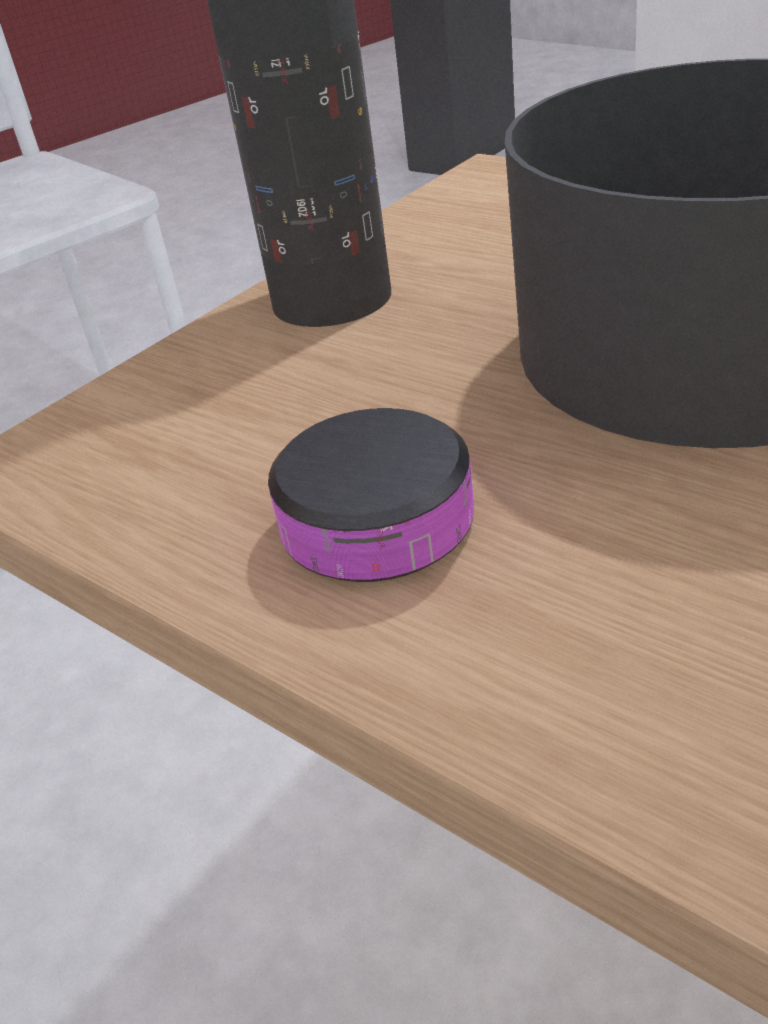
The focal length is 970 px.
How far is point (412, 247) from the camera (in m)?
0.661
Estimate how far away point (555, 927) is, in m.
0.943
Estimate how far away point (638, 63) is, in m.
0.982
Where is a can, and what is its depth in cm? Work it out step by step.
Pixel: (372, 494)
Opposite edges: (276, 516), (470, 473)
Size in pixels = √((470 - 276)² + (516 - 473)²) = 199 px
Actual size ≈ 8.1 cm
Depth = focal length · actual size / size in pixels = 970 · 8.1 / 199 = 39.5 cm
